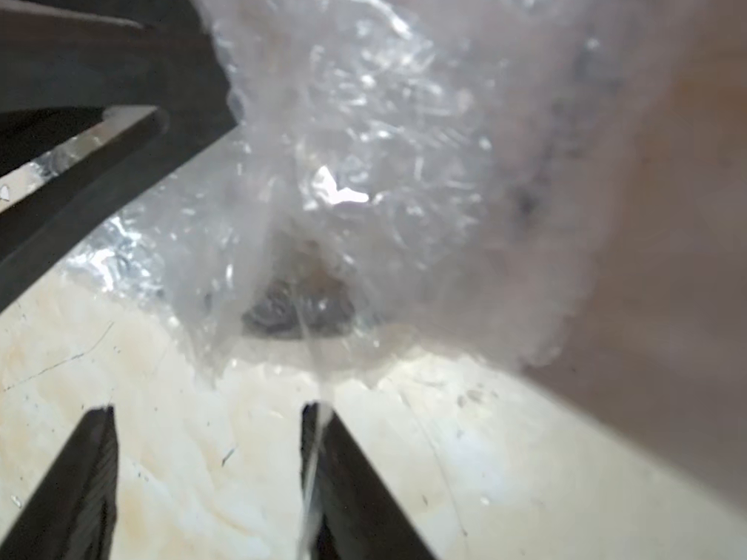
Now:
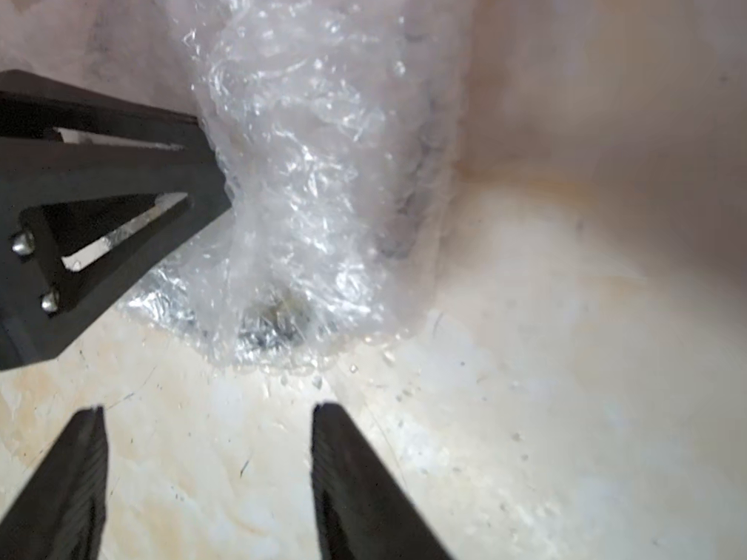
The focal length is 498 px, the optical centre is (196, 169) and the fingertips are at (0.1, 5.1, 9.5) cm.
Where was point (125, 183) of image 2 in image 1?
[38, 87]
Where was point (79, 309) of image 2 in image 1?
out of view
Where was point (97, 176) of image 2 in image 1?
out of view
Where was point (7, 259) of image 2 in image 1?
out of view
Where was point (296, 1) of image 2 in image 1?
out of view
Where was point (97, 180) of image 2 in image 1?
out of view
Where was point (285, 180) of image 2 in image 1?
[347, 86]
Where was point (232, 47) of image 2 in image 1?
out of view
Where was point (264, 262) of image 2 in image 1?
[287, 222]
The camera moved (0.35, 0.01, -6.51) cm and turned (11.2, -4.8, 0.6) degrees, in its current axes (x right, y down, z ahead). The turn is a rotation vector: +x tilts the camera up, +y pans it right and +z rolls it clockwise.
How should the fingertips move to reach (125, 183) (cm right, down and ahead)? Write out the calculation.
Same point in image 1: (38, 87)
Lens distortion: small
With the camera's turn undone = (38, 87) rotated by (-11.2, 4.8, -0.6) degrees = (84, 187)
Shift in x = 84 - 125 = -41 px
Pixels from centre = 84 - 196 = -112 px
Depth = (focal length * move right - pixels from centre * move ahead) / shift = (498 * 0.35 - (-112) * (-6.51)) / (-41) = (174.3 - 729.12) / (-41) = -554.82 / (-41) = 13.5 cm
Right of the camera = (x - centre x) * depth / focal length = (125 - 196) * 13.5 / 498 = -1.9 cm
Down from the camera = (y - centre y) * depth / focal length = (183 - 169) * 13.5 / 498 = 0.4 cm
From the fingertips = (right, down, depth) - fingertips = (-1.9, 0.4, 13.5) - (0.1, 5.1, 9.5) = (-2.0, -4.7, 4.0) cm
Between the fingers? no
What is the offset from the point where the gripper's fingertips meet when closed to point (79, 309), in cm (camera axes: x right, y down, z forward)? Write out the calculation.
Same point in image 1: out of view, so can't triangulate
Estimated depth ~ 15.4 cm
Right of the camera ~ -3.6 cm
Down from the camera ~ 4.0 cm
From the fingertips = (right, down, depth) - fingertips = (-3.6, 4.0, 15.4) - (0.1, 5.1, 9.5) = (-3.7, -1.1, 5.9) cm
Between the fingers? no
